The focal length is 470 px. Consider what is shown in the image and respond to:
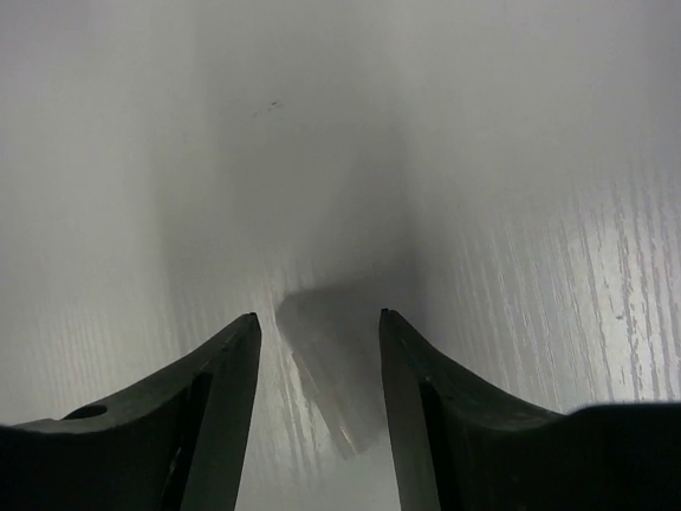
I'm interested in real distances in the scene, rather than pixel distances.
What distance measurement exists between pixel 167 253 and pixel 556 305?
13.4 cm

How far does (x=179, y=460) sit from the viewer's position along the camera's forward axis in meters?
0.07

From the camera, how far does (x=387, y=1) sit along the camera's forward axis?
14.5 centimetres

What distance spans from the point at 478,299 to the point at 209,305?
94 mm

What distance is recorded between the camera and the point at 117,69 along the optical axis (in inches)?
6.76

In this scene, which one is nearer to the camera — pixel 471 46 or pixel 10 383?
pixel 471 46

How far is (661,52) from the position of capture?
128mm

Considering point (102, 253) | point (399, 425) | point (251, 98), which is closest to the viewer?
point (399, 425)

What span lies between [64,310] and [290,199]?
107mm

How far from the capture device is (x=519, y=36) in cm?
13.6

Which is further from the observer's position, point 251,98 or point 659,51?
point 251,98

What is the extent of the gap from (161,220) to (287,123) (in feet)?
0.20

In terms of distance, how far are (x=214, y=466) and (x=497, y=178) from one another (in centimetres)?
10.9

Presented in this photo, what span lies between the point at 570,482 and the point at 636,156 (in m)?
0.12

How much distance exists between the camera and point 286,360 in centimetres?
16.3

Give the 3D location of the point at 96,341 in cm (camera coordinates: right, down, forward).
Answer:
(-9.7, 3.4, 18.3)

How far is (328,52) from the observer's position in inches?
5.95

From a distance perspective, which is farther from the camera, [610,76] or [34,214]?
[34,214]

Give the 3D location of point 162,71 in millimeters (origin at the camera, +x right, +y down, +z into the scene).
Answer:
(-64, -66, 167)

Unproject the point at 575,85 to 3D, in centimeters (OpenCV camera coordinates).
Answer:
(6.7, -4.9, 13.4)

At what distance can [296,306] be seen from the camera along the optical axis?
0.527ft

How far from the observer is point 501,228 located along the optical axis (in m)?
0.14

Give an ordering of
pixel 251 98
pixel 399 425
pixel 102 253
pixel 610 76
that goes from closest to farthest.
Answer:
pixel 399 425 → pixel 610 76 → pixel 251 98 → pixel 102 253
